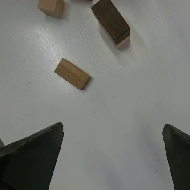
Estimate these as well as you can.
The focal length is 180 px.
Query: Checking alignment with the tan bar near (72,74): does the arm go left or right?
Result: left
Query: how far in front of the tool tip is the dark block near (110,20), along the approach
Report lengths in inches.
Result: 7.1 in
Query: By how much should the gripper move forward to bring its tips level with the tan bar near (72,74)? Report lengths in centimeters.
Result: 16.0 cm
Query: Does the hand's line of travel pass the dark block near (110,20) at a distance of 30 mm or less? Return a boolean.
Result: true
